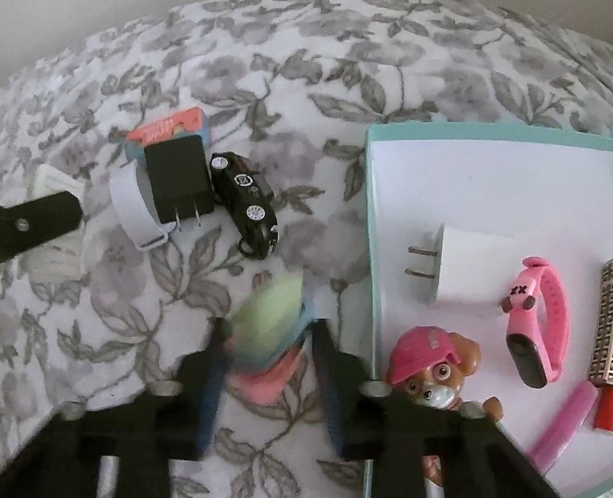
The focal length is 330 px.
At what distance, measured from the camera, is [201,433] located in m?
0.06

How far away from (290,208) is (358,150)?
0.205 feet

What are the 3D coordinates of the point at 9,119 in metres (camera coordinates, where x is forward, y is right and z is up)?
(0.358, -0.515, 0.230)

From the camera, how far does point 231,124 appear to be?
0.24 m

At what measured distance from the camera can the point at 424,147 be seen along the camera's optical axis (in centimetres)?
19.3

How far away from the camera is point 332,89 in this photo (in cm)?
23.6

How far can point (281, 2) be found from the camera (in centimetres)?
31.0

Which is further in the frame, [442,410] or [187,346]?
[187,346]

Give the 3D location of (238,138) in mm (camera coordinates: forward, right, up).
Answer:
(234, -50, 84)

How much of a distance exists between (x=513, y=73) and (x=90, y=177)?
0.41 metres

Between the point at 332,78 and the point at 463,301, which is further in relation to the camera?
the point at 332,78

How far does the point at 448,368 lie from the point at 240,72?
28.1 centimetres

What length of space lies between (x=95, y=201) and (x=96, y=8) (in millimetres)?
452

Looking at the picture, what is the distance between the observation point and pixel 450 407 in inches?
4.91

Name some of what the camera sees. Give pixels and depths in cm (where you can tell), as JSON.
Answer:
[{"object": "white charger", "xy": [467, 266], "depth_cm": 14.7}, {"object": "pink watch", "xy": [536, 319], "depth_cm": 11.9}, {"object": "black plug adapter", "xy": [179, 181], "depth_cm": 19.0}, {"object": "black toy car", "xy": [248, 197], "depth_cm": 17.8}, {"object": "pink stick", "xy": [562, 419]}, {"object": "tower model", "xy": [610, 319]}]

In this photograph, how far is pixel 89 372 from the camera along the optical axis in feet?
0.60

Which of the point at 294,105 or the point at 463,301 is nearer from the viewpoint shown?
the point at 463,301

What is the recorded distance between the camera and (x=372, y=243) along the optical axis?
16.0 centimetres
